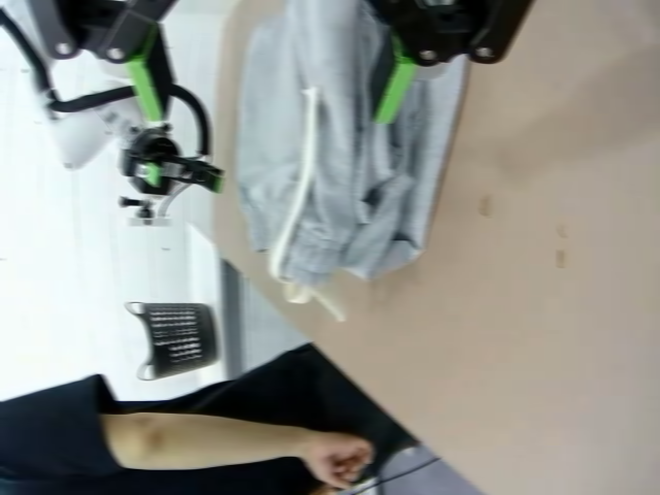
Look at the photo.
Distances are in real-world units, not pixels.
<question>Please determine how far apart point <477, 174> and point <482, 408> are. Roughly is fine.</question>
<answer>15 cm.</answer>
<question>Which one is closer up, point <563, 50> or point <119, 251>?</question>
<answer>Point <563, 50>.</answer>
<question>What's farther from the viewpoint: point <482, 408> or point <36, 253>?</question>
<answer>Point <36, 253>.</answer>
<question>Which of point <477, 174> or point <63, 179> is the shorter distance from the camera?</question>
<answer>Point <477, 174>.</answer>
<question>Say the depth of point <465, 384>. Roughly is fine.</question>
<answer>22 cm.</answer>
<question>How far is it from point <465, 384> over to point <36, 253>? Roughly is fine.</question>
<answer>201 cm.</answer>
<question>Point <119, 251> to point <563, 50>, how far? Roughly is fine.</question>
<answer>191 cm.</answer>
